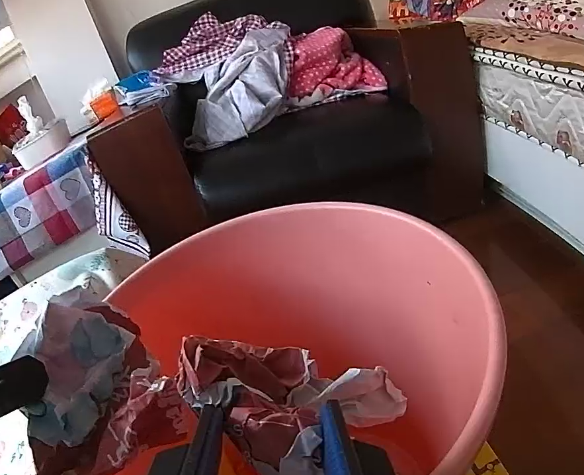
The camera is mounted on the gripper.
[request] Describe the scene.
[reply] A pink plastic tub sits in the foreground with crumpled paper in and beside it, and dark gripper fingers reach in from the bottom edge. Behind it is a dark armchair with clothes or cloths piled on its back. A checked cloth is on the left, and a bed or couch with patterned fabric is on the right.
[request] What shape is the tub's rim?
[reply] Round
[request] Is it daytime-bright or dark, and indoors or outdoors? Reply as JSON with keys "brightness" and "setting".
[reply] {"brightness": "daytime-bright", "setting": "indoors"}
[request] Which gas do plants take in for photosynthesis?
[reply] Carbon dioxide
[request] Distance of the crumpled red-and-white paper wad seen at [261, 383] from the lens?
[reply] Roughly 13 centimetres from the viewpoint.
